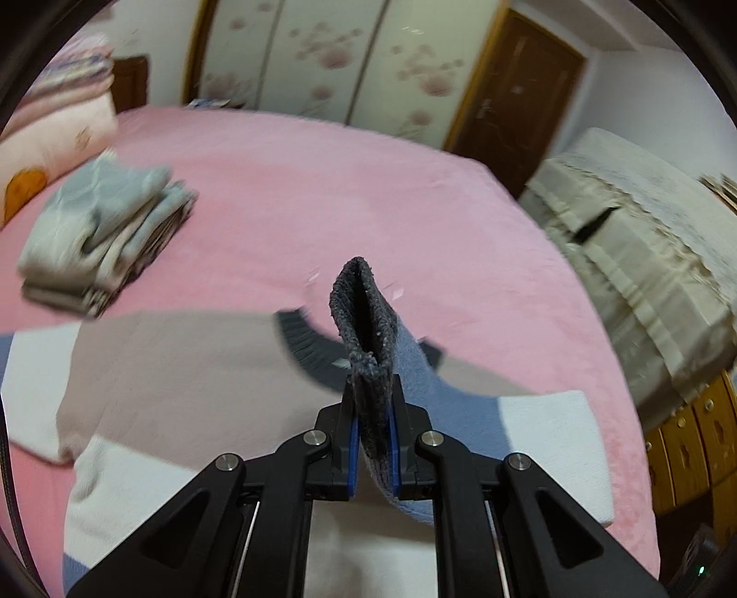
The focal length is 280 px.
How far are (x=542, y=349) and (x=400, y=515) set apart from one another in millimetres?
309

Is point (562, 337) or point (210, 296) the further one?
point (562, 337)

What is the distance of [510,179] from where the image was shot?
2366mm

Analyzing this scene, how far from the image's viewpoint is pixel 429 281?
39.3 centimetres

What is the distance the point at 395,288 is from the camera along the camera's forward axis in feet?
1.194

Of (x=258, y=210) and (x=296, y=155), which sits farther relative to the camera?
(x=296, y=155)

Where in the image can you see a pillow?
(51, 152)

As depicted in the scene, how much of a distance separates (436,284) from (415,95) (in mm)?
1783

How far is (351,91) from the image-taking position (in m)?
1.471

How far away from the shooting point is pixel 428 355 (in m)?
0.300

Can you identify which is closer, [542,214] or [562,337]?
[562,337]

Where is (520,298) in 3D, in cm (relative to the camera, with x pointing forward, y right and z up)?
(43.0, 25.9, 2.3)

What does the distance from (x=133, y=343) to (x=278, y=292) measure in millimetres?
175

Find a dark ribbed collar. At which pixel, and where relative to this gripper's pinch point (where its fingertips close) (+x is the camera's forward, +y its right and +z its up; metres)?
(300,341), offset (0.139, -0.065, 0.007)

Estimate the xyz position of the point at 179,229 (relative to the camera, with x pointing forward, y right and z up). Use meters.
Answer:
(0.353, -0.287, 0.127)

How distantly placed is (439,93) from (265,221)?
5.898ft

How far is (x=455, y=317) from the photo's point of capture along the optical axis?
355 mm

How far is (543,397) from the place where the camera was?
0.933 ft

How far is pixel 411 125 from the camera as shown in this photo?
1630 millimetres
